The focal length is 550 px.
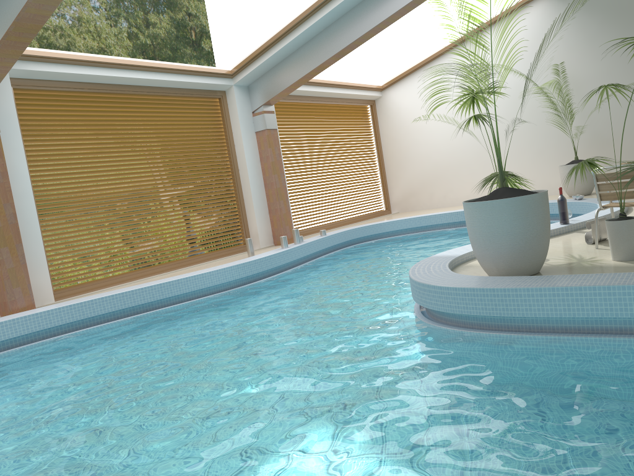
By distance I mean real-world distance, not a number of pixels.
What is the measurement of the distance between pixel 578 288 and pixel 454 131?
10.3 meters

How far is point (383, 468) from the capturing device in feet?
7.53

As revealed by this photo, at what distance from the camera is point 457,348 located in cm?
367

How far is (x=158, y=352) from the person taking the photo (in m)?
4.83

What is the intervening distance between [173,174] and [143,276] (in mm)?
1918

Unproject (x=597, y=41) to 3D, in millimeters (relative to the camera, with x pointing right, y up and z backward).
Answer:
(5667, 3976, -11105)

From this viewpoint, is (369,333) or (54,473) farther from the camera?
(369,333)

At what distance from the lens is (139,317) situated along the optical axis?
6.73 meters

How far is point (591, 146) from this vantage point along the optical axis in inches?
452

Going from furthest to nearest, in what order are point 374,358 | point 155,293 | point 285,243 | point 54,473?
point 285,243 > point 155,293 > point 374,358 > point 54,473

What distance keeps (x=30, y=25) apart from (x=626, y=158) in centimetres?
1076

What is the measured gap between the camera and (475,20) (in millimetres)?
4005

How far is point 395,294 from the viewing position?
5671 millimetres

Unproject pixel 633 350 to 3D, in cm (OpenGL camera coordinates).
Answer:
(181, -64, -315)

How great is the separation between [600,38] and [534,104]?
174 cm

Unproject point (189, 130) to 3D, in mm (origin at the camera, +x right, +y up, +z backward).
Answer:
(-2278, 1923, -9831)

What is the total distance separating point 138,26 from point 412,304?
1756 cm

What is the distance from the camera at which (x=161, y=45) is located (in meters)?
19.8

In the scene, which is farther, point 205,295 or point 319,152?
point 319,152

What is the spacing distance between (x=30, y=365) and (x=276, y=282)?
3366 millimetres

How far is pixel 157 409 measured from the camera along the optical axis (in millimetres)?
3427

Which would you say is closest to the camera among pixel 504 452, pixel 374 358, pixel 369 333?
pixel 504 452

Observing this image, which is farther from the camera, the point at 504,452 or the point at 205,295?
the point at 205,295
